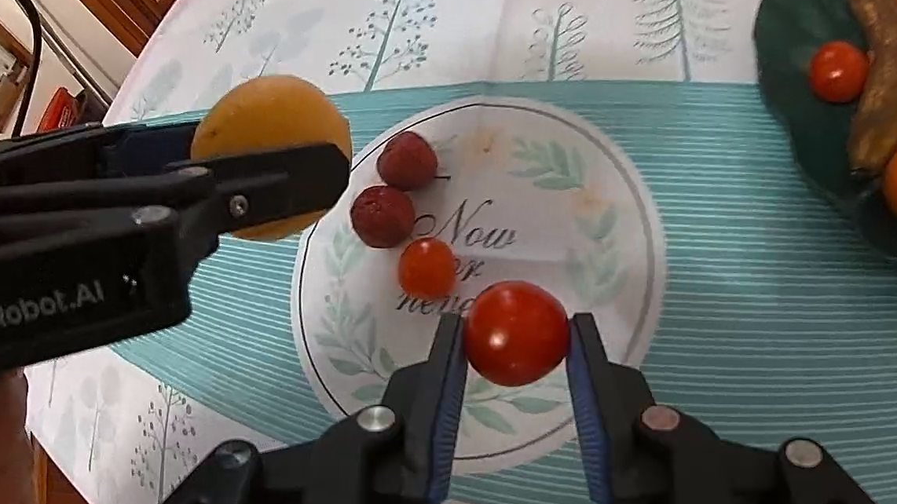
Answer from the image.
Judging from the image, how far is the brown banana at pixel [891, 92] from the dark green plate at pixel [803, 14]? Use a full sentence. Measured in 3D, the distance from the brown banana at pixel [891, 92] to the dark green plate at pixel [803, 14] is 3.1 inches.
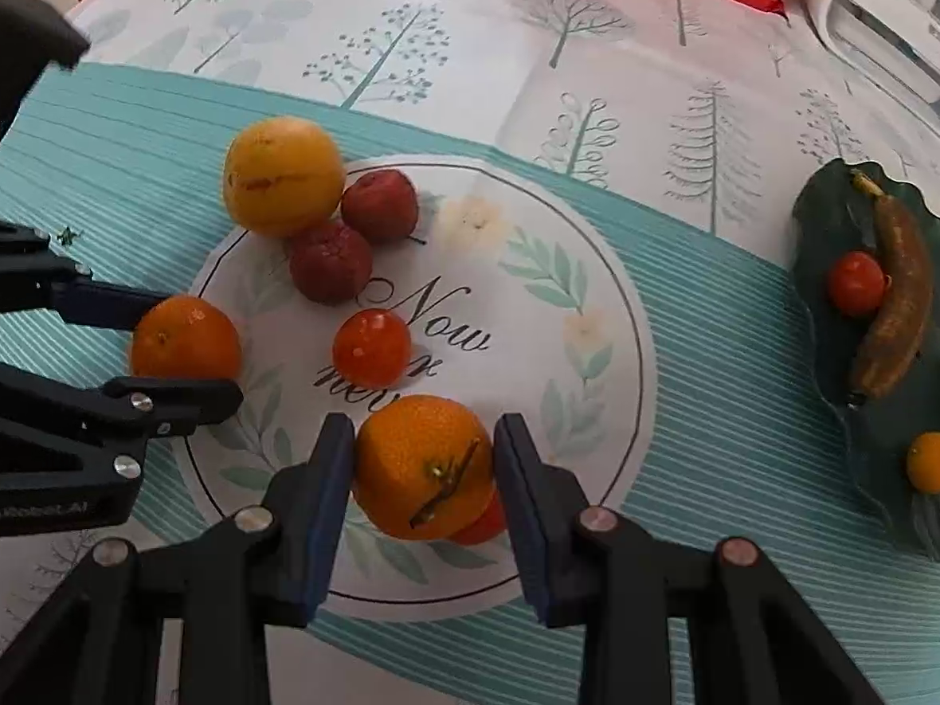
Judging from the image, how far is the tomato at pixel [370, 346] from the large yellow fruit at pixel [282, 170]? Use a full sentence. Measured in 3D, the distance from the tomato at pixel [370, 346] to the large yellow fruit at pixel [282, 170] is 2.9 inches.
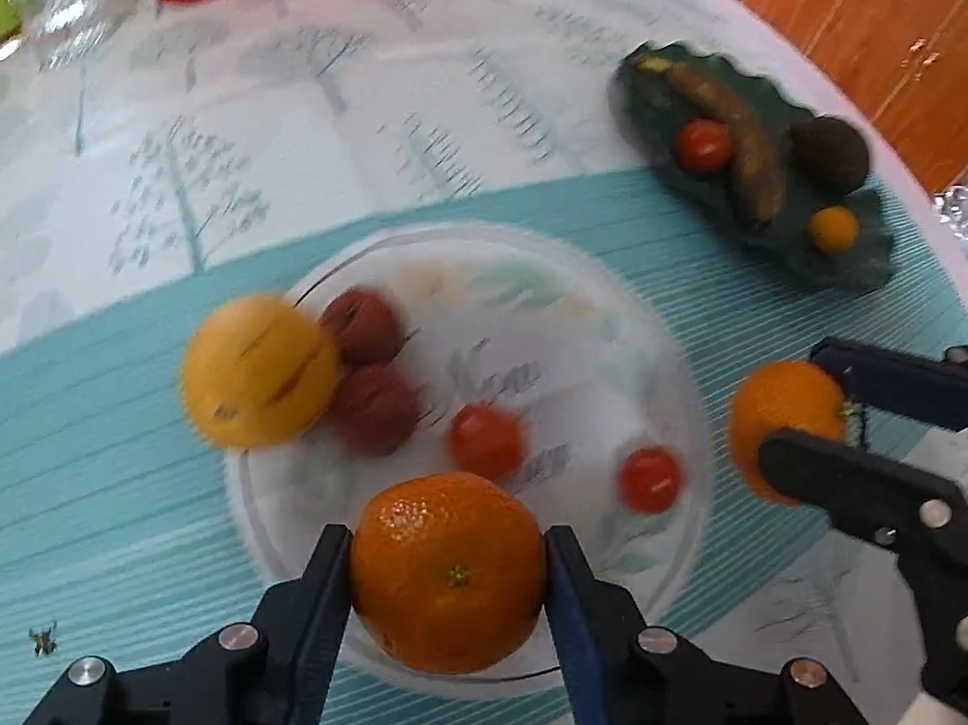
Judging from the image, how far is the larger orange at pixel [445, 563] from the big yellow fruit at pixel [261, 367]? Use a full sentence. Measured in 3D, the distance from the larger orange at pixel [445, 563] to the big yellow fruit at pixel [261, 367] is 3.4 inches.
